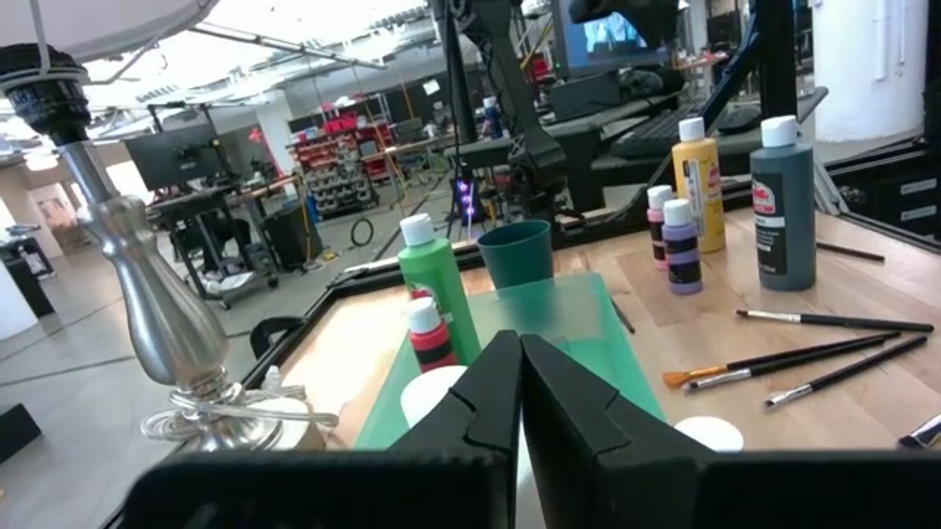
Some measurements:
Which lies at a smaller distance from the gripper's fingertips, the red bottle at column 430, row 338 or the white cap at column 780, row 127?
The red bottle.
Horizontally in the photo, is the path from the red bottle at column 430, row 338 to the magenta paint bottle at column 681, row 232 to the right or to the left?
Right.
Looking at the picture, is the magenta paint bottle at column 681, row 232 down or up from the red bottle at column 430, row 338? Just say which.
Up.
